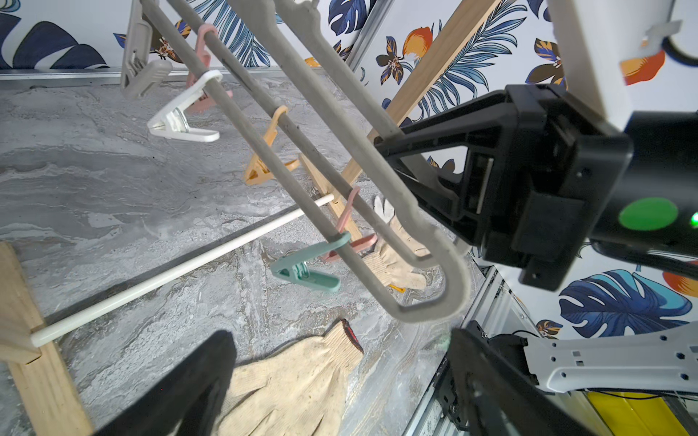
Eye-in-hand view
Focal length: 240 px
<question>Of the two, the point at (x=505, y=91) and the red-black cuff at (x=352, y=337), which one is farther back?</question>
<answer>the red-black cuff at (x=352, y=337)</answer>
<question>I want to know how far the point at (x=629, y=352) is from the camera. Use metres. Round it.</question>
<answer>0.33 m</answer>
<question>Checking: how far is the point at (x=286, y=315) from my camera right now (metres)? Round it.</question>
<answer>0.38 m</answer>
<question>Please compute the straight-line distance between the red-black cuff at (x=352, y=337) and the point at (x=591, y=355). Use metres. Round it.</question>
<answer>0.35 m</answer>
